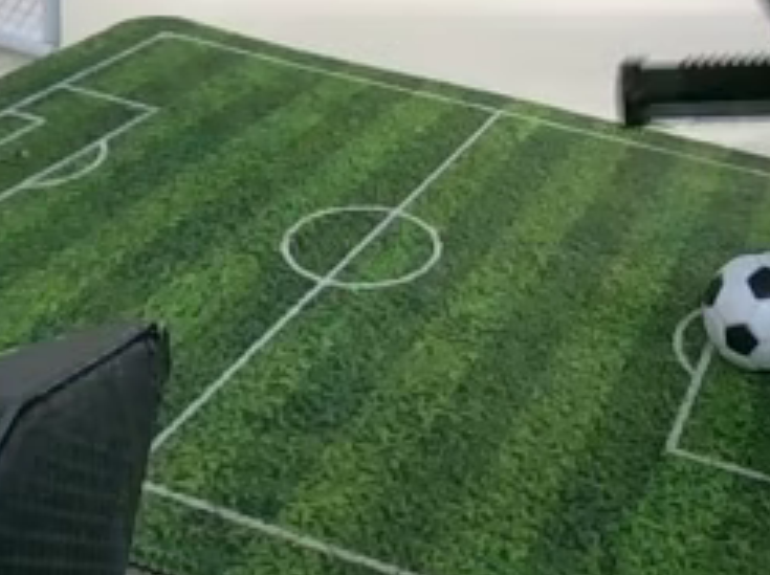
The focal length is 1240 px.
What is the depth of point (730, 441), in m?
0.222
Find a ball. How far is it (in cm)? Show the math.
Pixel: (768, 300)
Endpoints: (765, 252), (765, 369)
Size in the image = 369 - 252 = 117 px
Real size ≈ 2.3 cm
Distance from the camera = focal length * real size / size in the image = 1240 * 2.3 / 117 = 24.4 cm
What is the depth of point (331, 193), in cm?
29.1
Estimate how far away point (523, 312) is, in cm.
25.4
